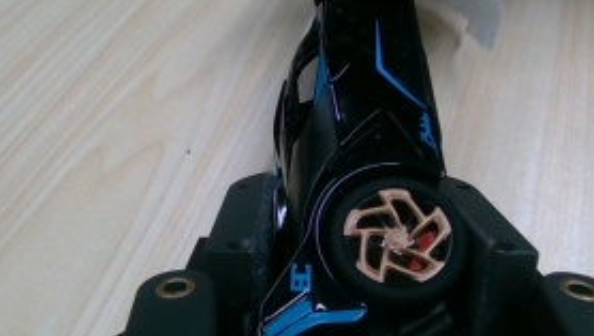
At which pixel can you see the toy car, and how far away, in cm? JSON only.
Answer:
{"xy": [368, 138], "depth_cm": 8.5}

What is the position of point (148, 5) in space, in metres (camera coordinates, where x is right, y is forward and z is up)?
(-0.070, 0.224, 0.077)

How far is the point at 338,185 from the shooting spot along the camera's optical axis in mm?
81

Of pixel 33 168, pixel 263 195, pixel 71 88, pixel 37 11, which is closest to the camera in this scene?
pixel 263 195

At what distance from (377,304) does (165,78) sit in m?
0.151

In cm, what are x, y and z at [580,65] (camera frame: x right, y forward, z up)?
(10.9, 17.5, 3.9)

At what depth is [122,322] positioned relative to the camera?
137 mm

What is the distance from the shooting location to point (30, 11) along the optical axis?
0.231 metres

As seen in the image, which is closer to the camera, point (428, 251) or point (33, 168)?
point (428, 251)

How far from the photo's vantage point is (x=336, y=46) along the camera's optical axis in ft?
0.312

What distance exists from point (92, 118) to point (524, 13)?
0.183 m

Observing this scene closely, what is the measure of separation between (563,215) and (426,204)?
0.087 m

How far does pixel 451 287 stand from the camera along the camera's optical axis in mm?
73

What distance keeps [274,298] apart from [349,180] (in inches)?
0.94

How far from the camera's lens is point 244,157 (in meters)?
0.167

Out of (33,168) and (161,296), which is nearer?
(161,296)

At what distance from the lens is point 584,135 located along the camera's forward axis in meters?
0.157

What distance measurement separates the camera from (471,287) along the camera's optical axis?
0.240 feet
